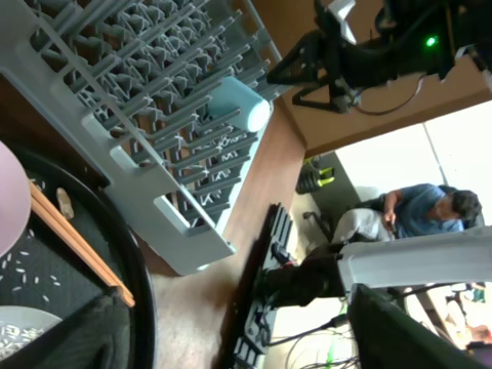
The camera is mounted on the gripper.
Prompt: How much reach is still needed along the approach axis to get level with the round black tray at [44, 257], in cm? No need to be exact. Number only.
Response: 18

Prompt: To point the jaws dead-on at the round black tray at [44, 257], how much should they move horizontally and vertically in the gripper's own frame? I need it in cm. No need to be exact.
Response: 18 to the left, then 13 down

